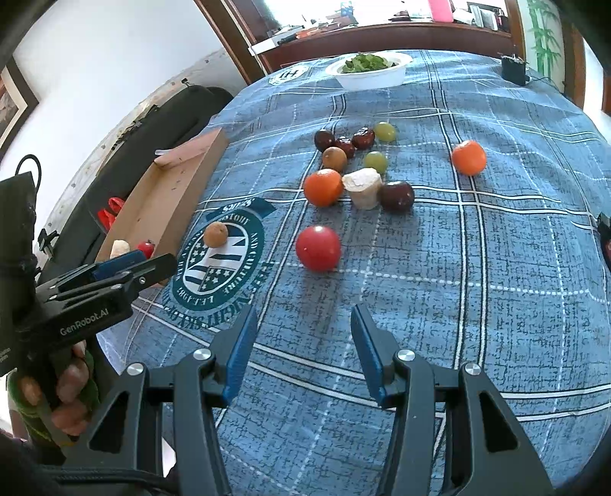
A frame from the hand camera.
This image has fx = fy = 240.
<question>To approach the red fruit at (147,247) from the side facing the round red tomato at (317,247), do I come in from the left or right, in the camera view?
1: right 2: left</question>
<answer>1</answer>
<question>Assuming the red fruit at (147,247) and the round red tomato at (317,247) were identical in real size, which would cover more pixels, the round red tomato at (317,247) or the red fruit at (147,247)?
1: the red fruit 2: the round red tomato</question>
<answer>2</answer>
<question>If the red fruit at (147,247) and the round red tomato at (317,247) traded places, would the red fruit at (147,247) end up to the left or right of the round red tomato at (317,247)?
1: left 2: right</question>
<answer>2</answer>
